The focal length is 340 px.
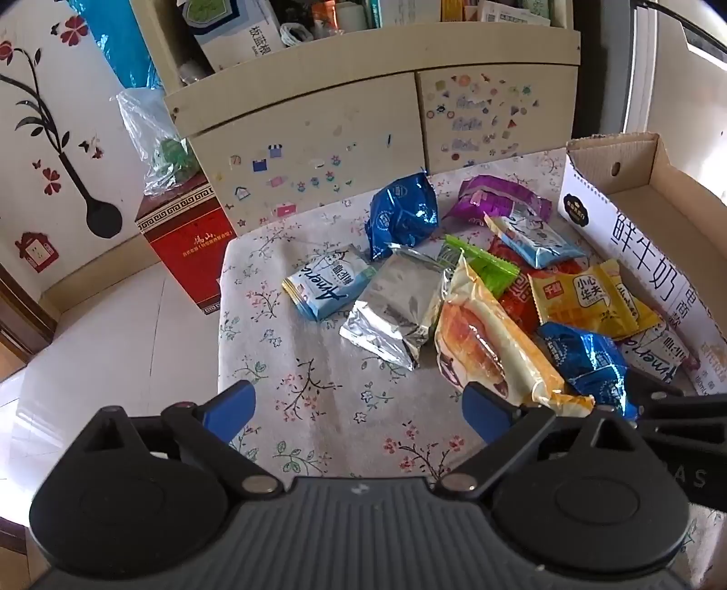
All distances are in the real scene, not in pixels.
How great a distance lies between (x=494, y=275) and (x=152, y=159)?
0.611 meters

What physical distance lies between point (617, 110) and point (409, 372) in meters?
0.534

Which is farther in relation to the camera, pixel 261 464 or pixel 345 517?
pixel 261 464

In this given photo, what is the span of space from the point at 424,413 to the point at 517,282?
0.403ft

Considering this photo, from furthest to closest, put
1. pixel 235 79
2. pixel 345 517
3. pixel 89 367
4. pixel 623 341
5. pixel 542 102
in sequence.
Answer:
pixel 89 367, pixel 542 102, pixel 235 79, pixel 623 341, pixel 345 517

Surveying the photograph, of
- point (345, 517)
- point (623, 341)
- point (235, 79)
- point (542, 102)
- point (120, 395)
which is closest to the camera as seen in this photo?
point (345, 517)

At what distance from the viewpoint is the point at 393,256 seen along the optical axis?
0.258 metres

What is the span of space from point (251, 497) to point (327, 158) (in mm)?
380

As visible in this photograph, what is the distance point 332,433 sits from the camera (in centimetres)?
22.8

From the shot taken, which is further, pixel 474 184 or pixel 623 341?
pixel 474 184

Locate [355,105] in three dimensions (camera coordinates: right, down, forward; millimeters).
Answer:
(-4, -221, 331)

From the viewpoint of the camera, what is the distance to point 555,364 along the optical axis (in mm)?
178

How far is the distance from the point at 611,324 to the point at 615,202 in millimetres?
214

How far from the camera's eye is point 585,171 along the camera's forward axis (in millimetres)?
284

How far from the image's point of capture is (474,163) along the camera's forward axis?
42.1cm

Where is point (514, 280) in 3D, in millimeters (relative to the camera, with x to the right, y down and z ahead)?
(120, -18, 243)

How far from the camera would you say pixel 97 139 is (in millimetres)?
599

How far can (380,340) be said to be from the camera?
247mm

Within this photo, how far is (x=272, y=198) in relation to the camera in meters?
0.395

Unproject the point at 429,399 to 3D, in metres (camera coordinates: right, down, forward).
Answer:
(0.050, 0.068, 0.230)

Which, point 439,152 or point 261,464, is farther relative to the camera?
point 439,152

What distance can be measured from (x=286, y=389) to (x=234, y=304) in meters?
0.127

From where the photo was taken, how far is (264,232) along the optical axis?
1.347ft
